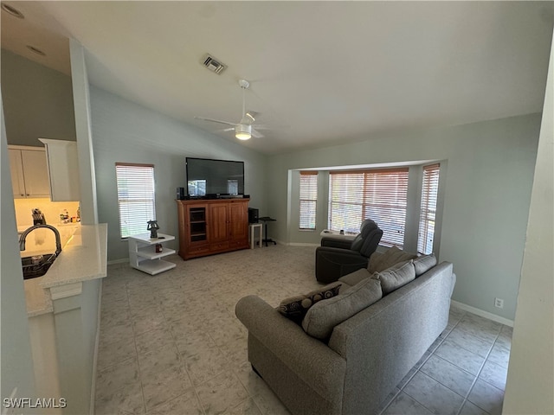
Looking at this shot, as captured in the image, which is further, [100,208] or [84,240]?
[100,208]

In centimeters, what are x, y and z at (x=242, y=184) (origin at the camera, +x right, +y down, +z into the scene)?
(-86, -58, 563)

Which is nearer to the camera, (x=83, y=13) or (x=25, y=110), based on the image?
(x=83, y=13)

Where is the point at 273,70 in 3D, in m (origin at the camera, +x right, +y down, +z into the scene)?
(-0.04, -1.54, 2.52)

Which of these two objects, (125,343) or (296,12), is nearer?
(296,12)

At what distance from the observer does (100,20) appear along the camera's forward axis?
90.5 inches

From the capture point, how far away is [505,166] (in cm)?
255

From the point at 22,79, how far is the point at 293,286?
17.8ft

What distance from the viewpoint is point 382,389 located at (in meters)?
1.59

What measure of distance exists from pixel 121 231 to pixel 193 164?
6.46ft

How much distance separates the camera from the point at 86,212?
286cm

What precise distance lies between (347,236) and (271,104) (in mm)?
2818

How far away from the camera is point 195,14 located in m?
1.97

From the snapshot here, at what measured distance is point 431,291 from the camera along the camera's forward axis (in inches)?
78.2

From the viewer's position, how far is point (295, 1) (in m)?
1.66

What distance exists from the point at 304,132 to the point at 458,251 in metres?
3.01

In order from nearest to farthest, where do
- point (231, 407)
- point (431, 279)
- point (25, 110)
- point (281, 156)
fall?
point (231, 407), point (431, 279), point (25, 110), point (281, 156)

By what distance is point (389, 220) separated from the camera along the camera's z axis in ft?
15.2

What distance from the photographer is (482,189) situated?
272cm

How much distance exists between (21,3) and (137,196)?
306cm

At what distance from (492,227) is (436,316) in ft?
4.55

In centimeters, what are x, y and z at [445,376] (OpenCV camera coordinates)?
(147, 147, 195)

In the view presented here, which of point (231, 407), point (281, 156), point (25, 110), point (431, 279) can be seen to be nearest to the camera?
point (231, 407)
